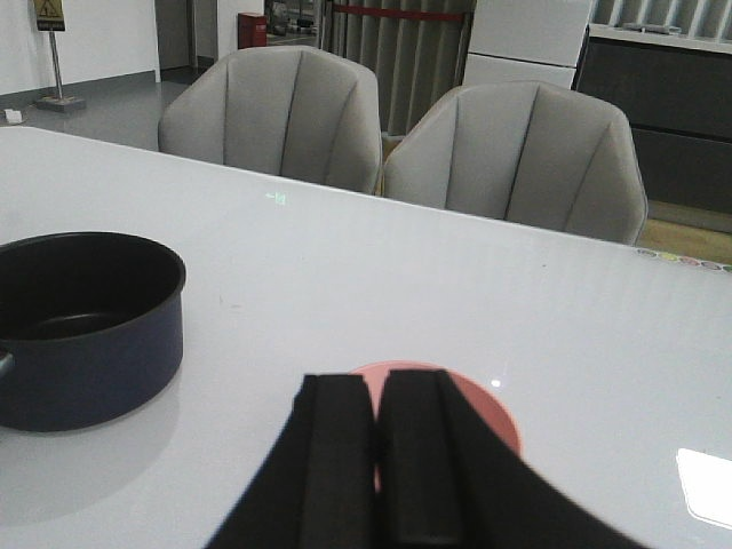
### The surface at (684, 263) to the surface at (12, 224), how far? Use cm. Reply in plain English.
Taking depth into account, the surface at (684, 263) and the surface at (12, 224) are 88.4 centimetres apart.

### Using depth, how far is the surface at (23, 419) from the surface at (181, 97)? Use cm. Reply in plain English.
The 3D distance between the surface at (23, 419) and the surface at (181, 97) comes to 90.8 centimetres.

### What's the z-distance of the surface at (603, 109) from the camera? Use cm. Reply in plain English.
The distance from the camera to the surface at (603, 109) is 104.6 centimetres.

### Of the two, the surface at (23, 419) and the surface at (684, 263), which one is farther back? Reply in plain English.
When the surface at (23, 419) and the surface at (684, 263) are compared by camera distance, the farther is the surface at (684, 263).

